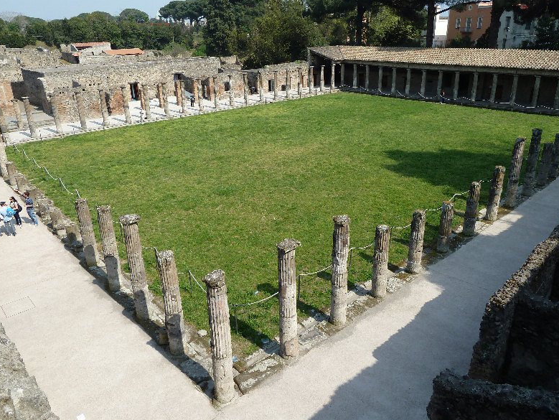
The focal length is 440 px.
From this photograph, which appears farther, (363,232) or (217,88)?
(217,88)

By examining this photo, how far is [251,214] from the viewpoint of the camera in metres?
14.0

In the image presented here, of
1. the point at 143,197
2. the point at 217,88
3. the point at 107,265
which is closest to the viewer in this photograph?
the point at 107,265

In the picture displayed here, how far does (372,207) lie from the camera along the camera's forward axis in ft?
46.4

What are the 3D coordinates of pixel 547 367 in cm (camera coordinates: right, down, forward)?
(394, 231, 655)

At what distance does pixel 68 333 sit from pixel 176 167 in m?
10.7

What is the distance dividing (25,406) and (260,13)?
81072 millimetres

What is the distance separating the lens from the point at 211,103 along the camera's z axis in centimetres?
3346

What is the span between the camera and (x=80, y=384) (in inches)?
297

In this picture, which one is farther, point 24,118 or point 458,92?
point 458,92

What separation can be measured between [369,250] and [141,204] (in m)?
7.73

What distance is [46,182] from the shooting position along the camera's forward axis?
677 inches

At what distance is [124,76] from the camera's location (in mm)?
31462

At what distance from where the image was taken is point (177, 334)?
8.05 metres

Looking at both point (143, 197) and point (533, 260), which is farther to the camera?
point (143, 197)

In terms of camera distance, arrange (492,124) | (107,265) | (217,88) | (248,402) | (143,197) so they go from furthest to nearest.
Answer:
(217,88)
(492,124)
(143,197)
(107,265)
(248,402)

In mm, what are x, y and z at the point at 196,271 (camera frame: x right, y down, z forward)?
(-2037, 1505, 10966)

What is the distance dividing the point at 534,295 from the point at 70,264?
10308 millimetres

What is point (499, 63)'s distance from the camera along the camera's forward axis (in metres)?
28.7

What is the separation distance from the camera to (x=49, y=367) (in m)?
7.90

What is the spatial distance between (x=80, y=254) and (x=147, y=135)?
13483mm

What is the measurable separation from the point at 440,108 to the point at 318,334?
981 inches

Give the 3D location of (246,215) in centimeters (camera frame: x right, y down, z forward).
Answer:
(-103, 16, 1393)
